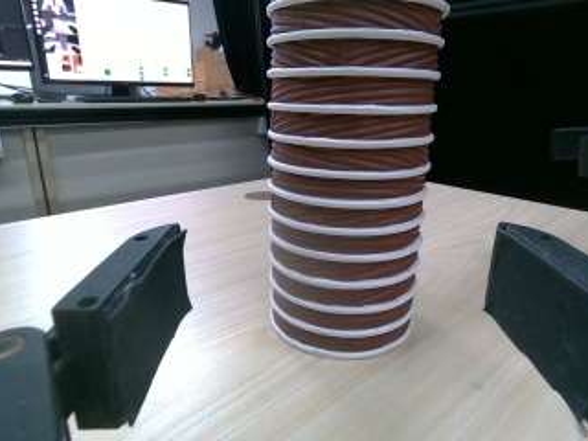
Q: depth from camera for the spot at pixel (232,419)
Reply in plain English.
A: It's roughly 6.9 inches from the lens.
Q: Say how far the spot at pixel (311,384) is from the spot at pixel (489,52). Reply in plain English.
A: About 35.5 inches.
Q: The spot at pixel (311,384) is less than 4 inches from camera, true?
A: no
